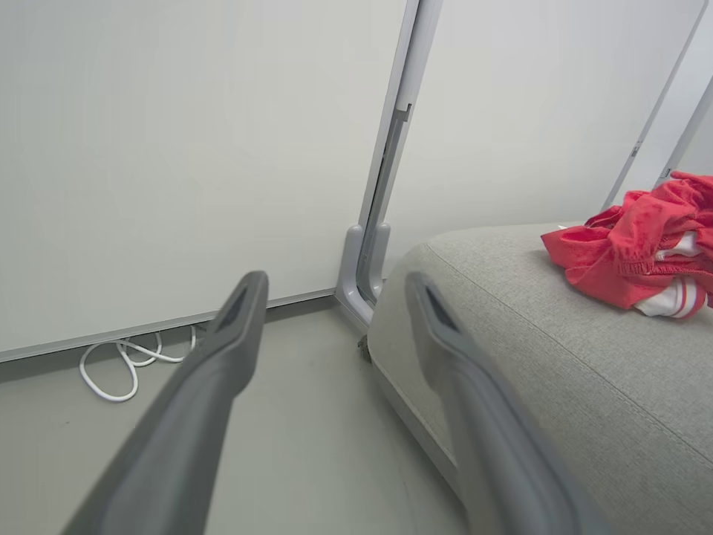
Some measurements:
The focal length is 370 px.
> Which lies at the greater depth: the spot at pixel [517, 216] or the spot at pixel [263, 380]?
the spot at pixel [517, 216]
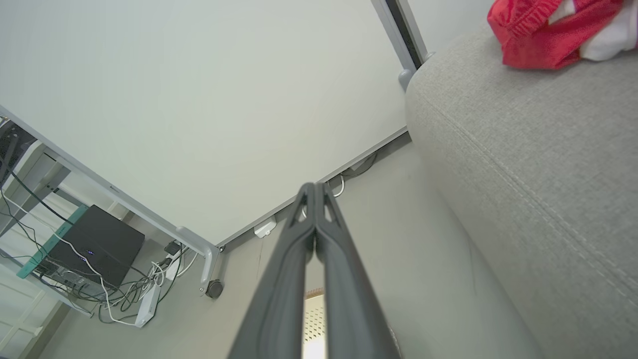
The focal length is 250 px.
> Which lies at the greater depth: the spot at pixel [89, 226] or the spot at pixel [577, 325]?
the spot at pixel [89, 226]
